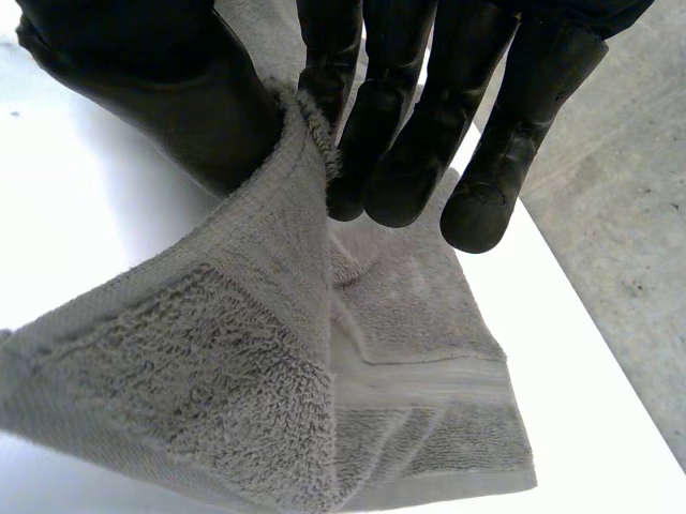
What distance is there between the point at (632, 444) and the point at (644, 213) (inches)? approx. 12.1 inches
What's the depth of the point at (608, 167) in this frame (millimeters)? approx. 617 millimeters
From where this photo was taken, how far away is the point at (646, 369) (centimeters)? approx. 58.5 centimeters
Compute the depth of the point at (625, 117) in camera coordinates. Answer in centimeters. approx. 60.0 centimeters
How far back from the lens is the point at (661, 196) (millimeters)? approx. 570 millimeters
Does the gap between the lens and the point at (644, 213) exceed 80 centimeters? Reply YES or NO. NO
